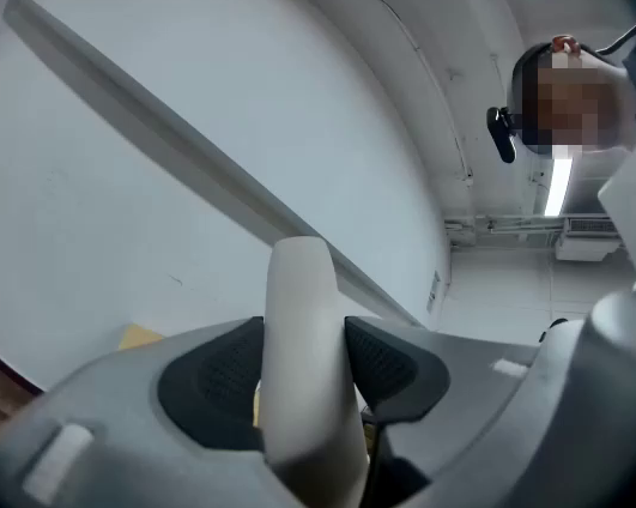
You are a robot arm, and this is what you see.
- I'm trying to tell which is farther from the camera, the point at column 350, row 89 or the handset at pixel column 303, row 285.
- The point at column 350, row 89, I'd say.
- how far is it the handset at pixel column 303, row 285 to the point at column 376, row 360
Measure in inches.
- My estimate is 2.2 inches.
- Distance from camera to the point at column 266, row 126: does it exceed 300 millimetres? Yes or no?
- Yes
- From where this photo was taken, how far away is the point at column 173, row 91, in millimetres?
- That's 395 millimetres.
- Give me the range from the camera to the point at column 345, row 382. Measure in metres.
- About 0.087 metres.
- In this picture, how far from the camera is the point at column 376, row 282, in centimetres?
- About 135.6 centimetres from the camera.
